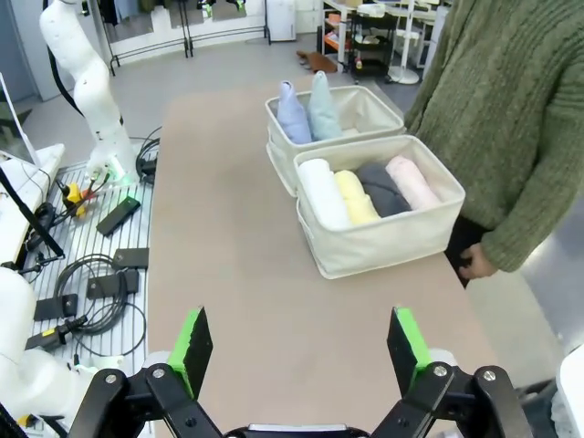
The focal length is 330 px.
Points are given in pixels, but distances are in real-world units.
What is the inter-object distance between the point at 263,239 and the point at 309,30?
169.23 inches

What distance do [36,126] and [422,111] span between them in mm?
3982

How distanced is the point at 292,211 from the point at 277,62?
10.407 ft

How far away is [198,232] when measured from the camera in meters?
0.693

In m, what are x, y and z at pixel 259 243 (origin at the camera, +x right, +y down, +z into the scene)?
(-0.067, 0.031, 0.670)

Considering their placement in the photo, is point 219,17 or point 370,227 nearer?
point 370,227

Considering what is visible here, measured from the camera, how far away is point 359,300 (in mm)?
579

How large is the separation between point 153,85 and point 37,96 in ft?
6.961

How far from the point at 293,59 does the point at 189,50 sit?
1366mm

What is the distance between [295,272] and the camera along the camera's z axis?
62.3 centimetres

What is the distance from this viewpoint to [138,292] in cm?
75.4

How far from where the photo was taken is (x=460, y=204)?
544mm

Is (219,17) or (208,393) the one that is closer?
(208,393)

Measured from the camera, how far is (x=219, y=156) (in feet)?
2.814

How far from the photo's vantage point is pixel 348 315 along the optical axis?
56.3 centimetres

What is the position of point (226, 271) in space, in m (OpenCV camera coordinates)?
(-0.127, 0.084, 0.627)

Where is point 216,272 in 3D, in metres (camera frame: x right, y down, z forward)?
(-0.147, 0.086, 0.625)

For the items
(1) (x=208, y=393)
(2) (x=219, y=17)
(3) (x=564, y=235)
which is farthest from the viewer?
(2) (x=219, y=17)

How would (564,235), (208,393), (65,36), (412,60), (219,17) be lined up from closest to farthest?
(208,393), (65,36), (564,235), (412,60), (219,17)

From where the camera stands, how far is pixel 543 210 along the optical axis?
0.453 meters

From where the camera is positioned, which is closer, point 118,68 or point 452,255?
point 452,255

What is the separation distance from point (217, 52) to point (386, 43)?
2065 millimetres

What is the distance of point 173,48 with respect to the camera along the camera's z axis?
368.0cm
